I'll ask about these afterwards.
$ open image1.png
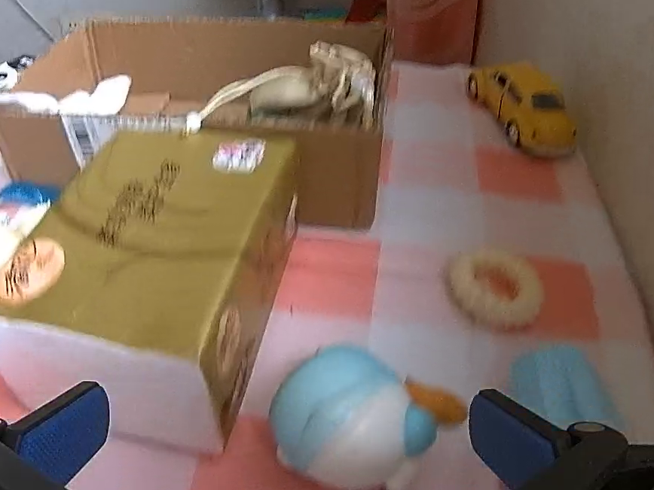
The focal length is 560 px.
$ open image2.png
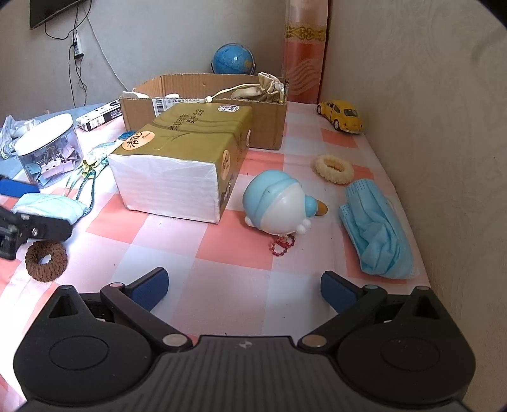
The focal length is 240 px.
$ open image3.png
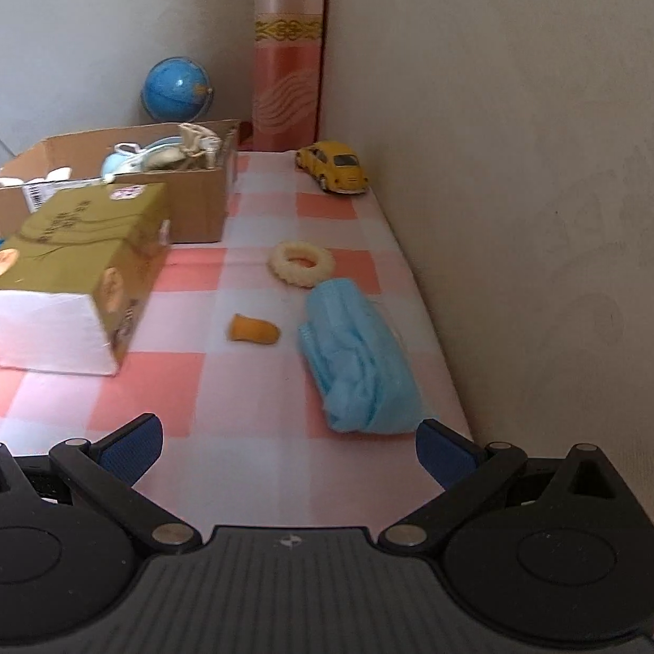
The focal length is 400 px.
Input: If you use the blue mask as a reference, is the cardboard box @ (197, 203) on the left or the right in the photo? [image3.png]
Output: left
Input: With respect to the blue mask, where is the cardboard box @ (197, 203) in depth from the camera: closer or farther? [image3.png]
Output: farther
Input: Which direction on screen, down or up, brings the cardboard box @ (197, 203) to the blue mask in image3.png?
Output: down
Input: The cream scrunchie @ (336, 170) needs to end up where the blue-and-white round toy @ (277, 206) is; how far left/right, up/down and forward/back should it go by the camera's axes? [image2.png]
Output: 0.074 m left, 0.041 m down and 0.073 m back
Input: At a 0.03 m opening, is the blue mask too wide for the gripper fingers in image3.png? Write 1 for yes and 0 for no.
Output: 1
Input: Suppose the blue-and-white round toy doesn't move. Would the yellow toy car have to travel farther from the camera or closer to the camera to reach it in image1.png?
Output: closer
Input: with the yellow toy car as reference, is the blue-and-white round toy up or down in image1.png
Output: down
